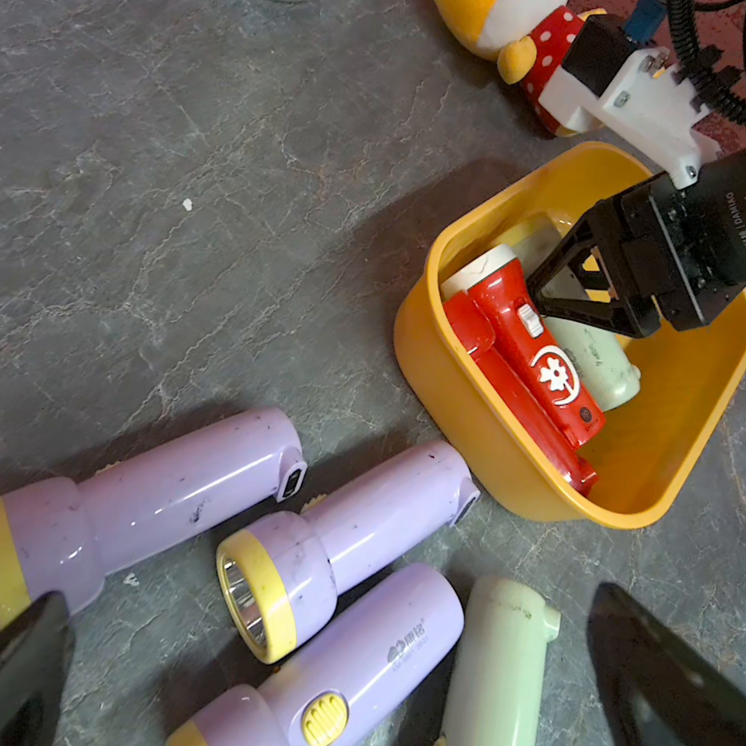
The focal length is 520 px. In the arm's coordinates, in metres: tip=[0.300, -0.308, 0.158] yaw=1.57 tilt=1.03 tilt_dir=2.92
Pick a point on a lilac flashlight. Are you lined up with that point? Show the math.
Lilac flashlight: at (292, 562)
Going straight down, the gripper lands at: (205, 628)
Gap right in the picture ≈ 0.022 m
Gap up in the picture ≈ 0.019 m
Picture right, in the arm's axes = (cos(yaw), sin(yaw)) = (cos(1.57), sin(1.57)) = (0.001, 1.000)
Picture up, in the arm's axes = (-sin(yaw), cos(yaw)) = (-1.000, 0.001)
Move = gap right × picture right + gap up × picture up = 0.022 × (0.001, 1.000) + 0.019 × (-1.000, 0.001) = (-0.019, 0.022) m
Goal = tip + move = (0.300, -0.308) + (-0.019, 0.022) = (0.281, -0.286) m
Length of the move = √((-0.019)² + 0.022²) = 0.029 m
Lined up (within 0.02 m)? 0.029 ≥ 0.02, so no
